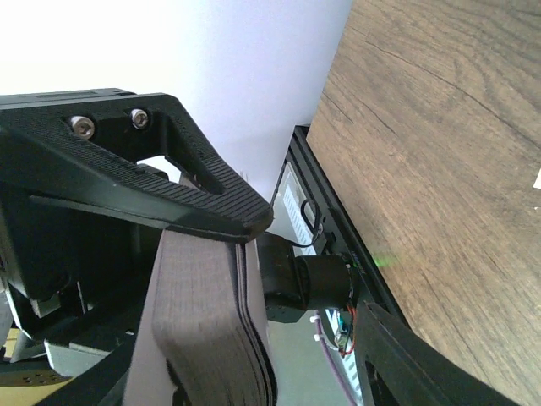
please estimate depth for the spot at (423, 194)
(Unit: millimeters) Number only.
295
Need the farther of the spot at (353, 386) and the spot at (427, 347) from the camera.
spot at (353, 386)
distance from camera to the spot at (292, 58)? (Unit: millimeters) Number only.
519
